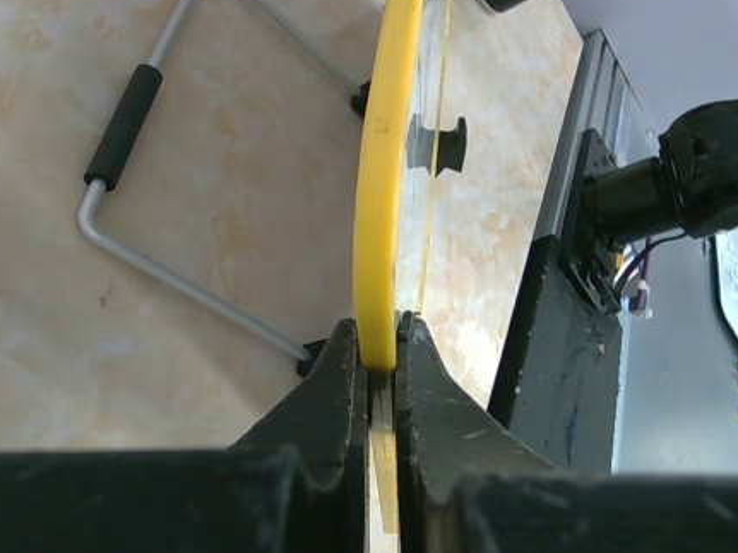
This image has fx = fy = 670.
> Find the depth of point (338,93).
Maybe 340 mm.
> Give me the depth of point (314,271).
Looks like 292 mm.
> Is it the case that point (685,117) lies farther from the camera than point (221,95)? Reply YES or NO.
YES
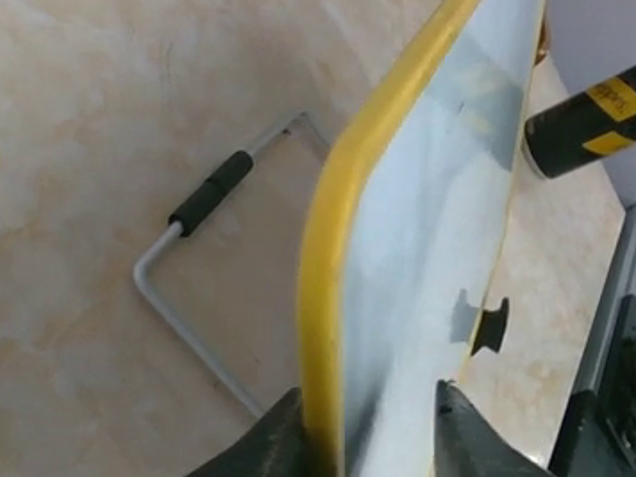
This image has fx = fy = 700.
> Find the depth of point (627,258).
Maybe 707 mm.
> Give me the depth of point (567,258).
Looks like 579 mm.
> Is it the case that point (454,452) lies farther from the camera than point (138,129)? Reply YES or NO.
NO
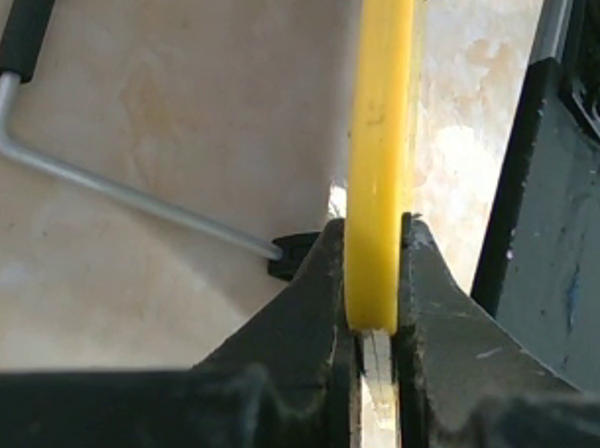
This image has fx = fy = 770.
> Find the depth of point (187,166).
Maybe 248 mm.
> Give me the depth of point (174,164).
Looks like 244 mm.
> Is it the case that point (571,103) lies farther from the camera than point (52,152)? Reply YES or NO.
YES
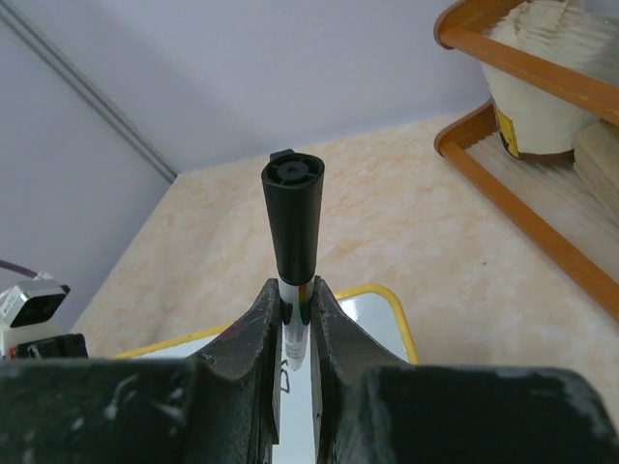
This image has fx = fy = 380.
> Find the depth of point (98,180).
Maybe 844 mm.
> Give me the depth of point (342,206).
Looks like 562 mm.
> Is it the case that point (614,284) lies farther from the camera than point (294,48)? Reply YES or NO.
NO
